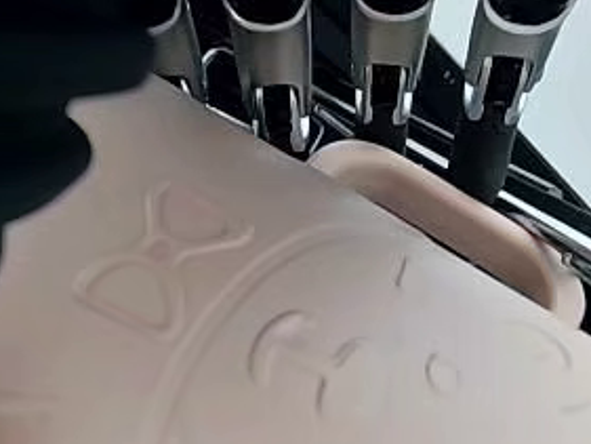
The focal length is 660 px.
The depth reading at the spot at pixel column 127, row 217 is 9.4 cm.
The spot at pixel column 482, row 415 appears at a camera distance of 8.9 cm.
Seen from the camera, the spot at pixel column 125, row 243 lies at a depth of 9.3 cm.
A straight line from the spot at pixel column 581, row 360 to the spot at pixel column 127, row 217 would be 6.9 cm long.
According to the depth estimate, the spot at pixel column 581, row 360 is 9.6 cm from the camera.
